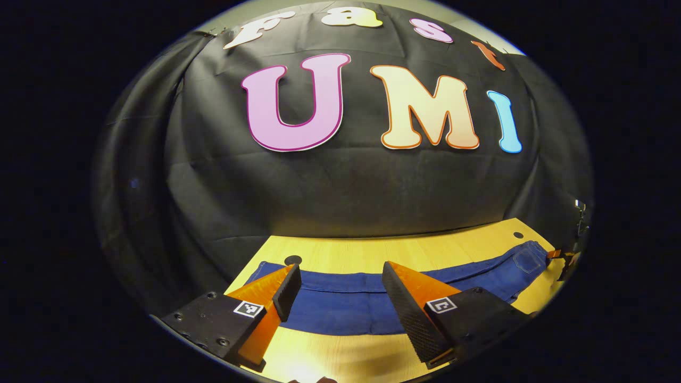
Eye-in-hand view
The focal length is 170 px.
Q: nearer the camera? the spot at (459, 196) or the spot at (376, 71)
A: spot at (376, 71)
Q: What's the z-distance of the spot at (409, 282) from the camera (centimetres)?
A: 10.3
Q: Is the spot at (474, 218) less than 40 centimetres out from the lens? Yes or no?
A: No
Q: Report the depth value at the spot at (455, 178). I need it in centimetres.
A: 42.5
